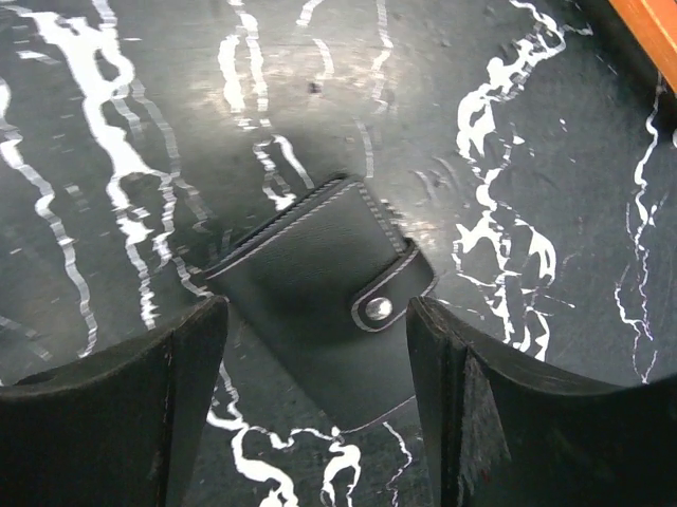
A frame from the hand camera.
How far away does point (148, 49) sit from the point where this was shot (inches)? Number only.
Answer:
6.2
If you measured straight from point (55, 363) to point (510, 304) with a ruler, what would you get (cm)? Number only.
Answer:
22.0
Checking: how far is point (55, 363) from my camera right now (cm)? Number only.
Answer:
18.8
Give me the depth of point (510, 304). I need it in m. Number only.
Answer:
0.212
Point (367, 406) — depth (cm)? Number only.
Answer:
19.4
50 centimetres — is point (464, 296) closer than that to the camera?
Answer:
yes
